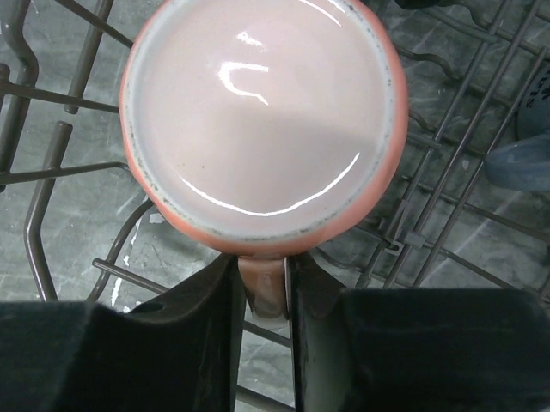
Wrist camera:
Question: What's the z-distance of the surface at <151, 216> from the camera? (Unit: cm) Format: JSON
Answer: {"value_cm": 19.3}

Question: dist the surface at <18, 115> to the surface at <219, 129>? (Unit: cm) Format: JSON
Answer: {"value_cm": 16.2}

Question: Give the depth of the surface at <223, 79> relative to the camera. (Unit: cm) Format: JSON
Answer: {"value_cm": 8.9}

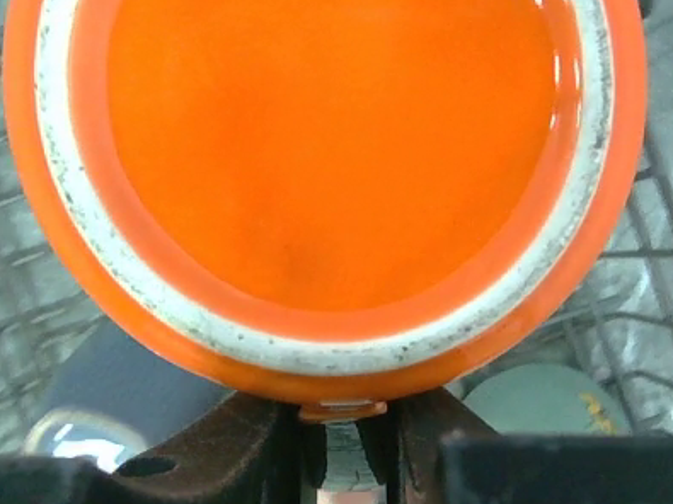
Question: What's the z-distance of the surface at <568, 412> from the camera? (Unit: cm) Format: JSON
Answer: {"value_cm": 26.0}

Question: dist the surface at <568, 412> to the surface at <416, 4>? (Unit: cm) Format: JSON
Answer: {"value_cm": 20.6}

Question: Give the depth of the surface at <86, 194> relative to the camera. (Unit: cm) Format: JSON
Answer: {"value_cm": 9.5}

